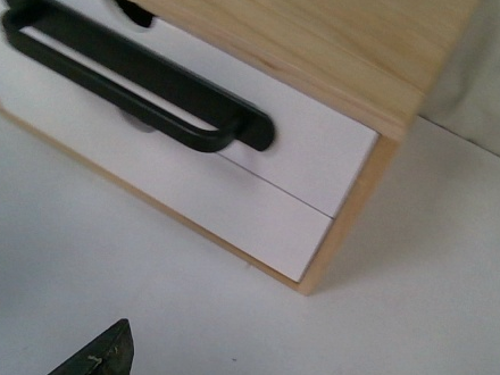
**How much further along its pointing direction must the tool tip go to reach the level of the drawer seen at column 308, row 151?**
It's 176 mm.

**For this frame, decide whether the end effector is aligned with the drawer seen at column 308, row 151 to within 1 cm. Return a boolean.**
False

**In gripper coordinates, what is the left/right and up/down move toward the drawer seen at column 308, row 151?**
Shift 11 mm right and 23 mm down.

